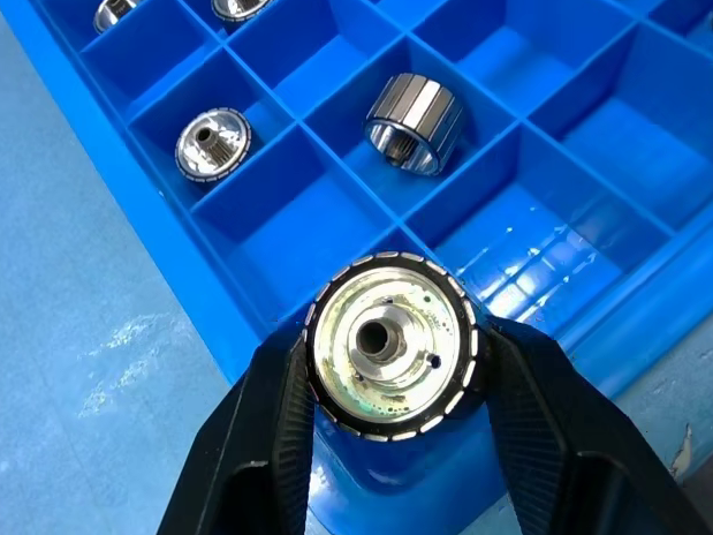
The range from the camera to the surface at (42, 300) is 204 millimeters.
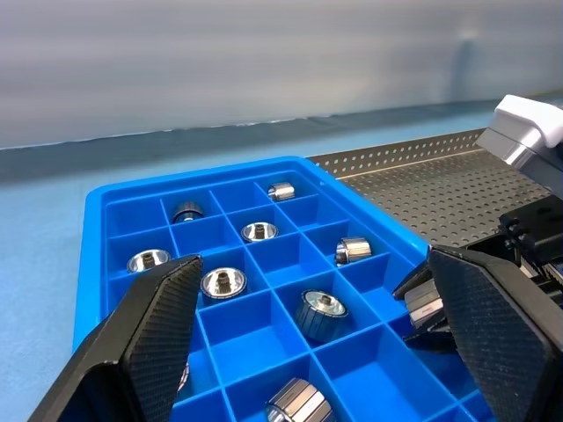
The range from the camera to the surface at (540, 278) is 183 millimeters.
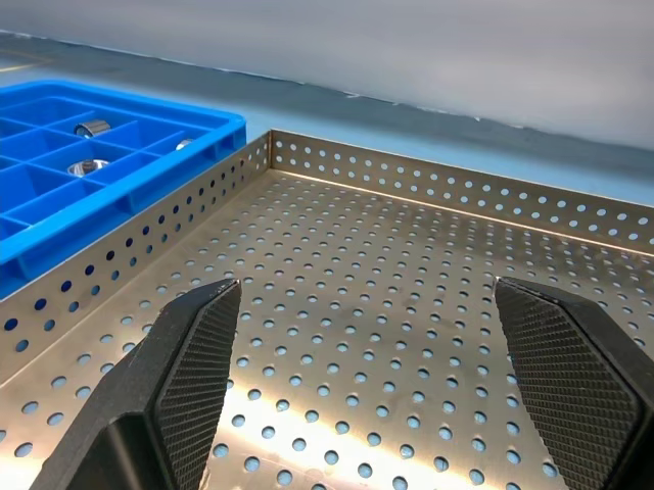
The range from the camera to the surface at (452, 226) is 358 millimeters.
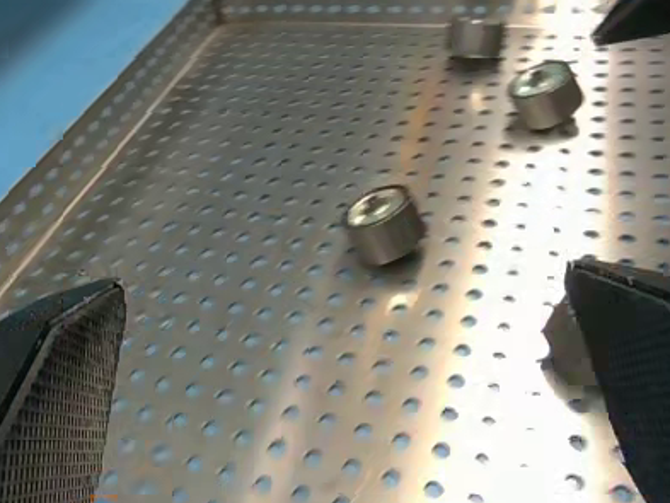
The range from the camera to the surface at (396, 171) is 367 millimeters.
